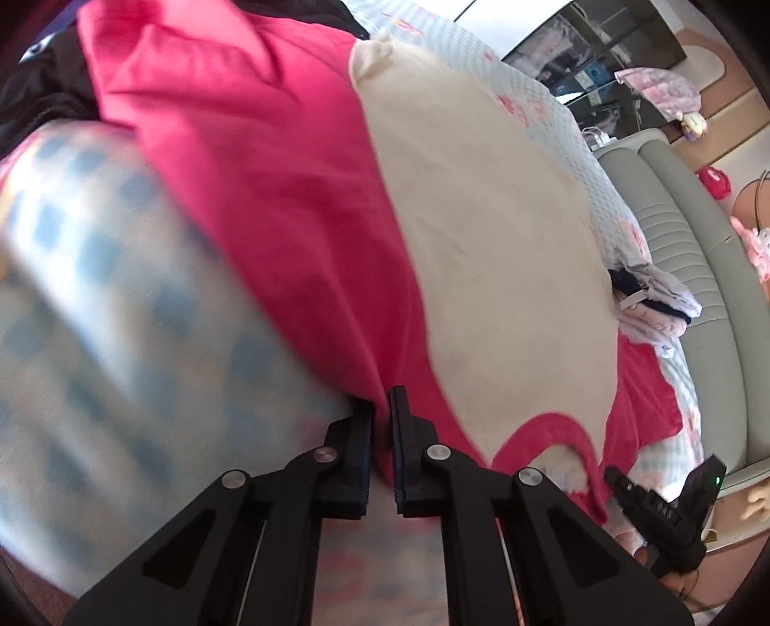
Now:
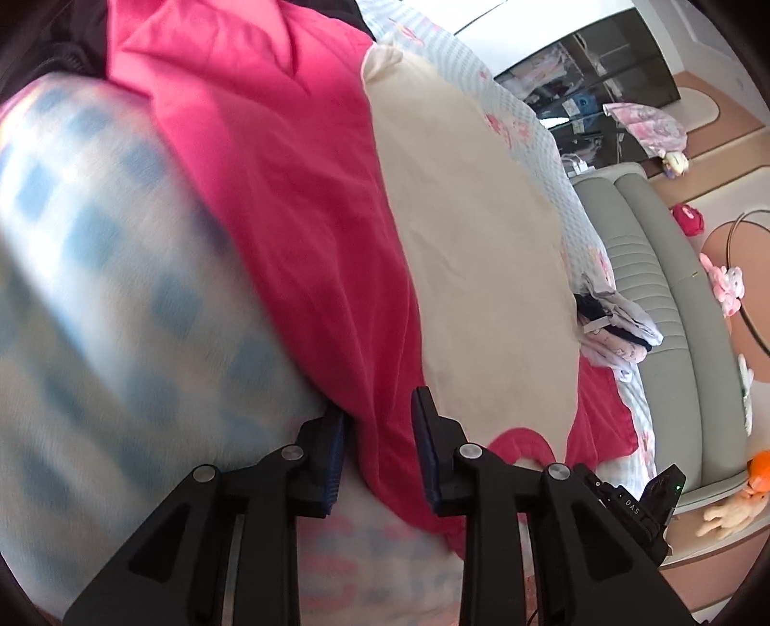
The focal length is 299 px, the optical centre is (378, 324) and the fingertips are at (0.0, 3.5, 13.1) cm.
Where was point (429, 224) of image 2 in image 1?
[437, 210]
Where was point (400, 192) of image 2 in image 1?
[401, 182]
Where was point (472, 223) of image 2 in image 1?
[490, 205]
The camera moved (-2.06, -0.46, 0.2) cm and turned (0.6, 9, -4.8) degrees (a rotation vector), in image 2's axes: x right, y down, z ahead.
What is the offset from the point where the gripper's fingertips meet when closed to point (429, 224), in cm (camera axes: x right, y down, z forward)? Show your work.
Match in image 1: (437, 210)
Lens distortion: small
With the camera's turn undone = (437, 210) rotated by (-0.6, -9, 4.8) degrees = (398, 219)
Disparity in x = 398 - 429 = -31 px
Pixels from centre = 398 - 378 = 20 px
Depth = (focal length * move right - pixels from centre * move ahead) / disparity = (299 * (-2.06) - 20 * 0.2) / (-31) = (-615.94 - 4) / (-31) = -619.94 / (-31) = 20.0 cm
Right of the camera ≈ 3.7 cm
Down from the camera ≈ -7.0 cm
Offset = (right, down, depth) - fingertips = (3.7, -7.0, 20.0) - (0.0, 3.5, 13.1) = (3.7, -10.5, 6.9) cm
Is that point where the fingertips would close? no
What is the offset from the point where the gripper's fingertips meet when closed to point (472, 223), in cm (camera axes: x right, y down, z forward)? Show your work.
Match in image 1: (490, 205)
Lens distortion: too large to triangulate
Depth by eye ≈ 26.9 cm
Right of the camera ≈ 9.2 cm
Down from the camera ≈ -9.9 cm
Offset = (right, down, depth) - fingertips = (9.2, -9.9, 26.9) - (0.0, 3.5, 13.1) = (9.2, -13.4, 13.8) cm
Is that point where the fingertips would close? no
